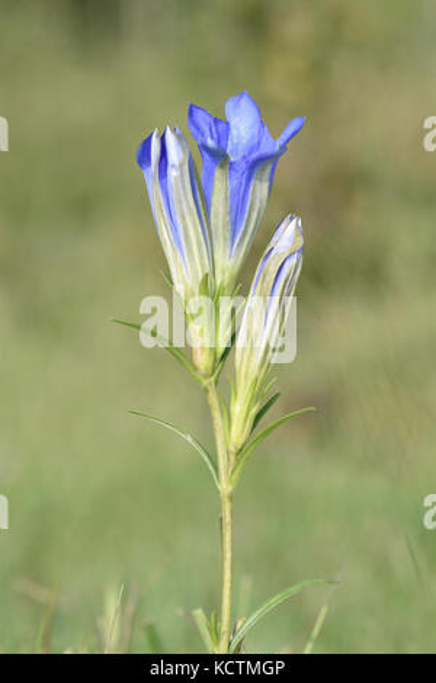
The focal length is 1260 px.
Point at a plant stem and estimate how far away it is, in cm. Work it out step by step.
Pixel: (225, 512)
Opposite edges: (211, 381), (225, 651)
Size in pixels = √((225 − 211)² + (651 − 381)²) = 270 px
Physical size ≈ 4.9 cm
Depth = focal length × physical size ÷ size in pixels = 1260 × 4.9 ÷ 270 = 22.9 cm
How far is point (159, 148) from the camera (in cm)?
22.4
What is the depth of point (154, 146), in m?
0.224
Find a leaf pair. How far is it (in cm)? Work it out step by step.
Pixel: (249, 622)
Opposite edges: (202, 640), (334, 582)
Size in pixels = √((334 − 202)² + (640 − 582)²) = 144 px
Physical size ≈ 2.7 cm
Depth = focal length × physical size ÷ size in pixels = 1260 × 2.7 ÷ 144 = 23.6 cm
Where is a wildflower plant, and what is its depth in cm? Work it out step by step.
Pixel: (214, 275)
Opposite edges: (227, 105), (240, 645)
Size in pixels = √((240 − 227)² + (645 − 105)²) = 540 px
Physical size ≈ 9.9 cm
Depth = focal length × physical size ÷ size in pixels = 1260 × 9.9 ÷ 540 = 23.1 cm
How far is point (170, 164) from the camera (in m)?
0.225
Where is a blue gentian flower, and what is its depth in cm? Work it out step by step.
Pixel: (265, 326)
Opposite edges: (233, 451), (291, 215)
Size in pixels = √((291 − 233)² + (451 − 215)²) = 243 px
Physical size ≈ 4.5 cm
Depth = focal length × physical size ÷ size in pixels = 1260 × 4.5 ÷ 243 = 23.3 cm
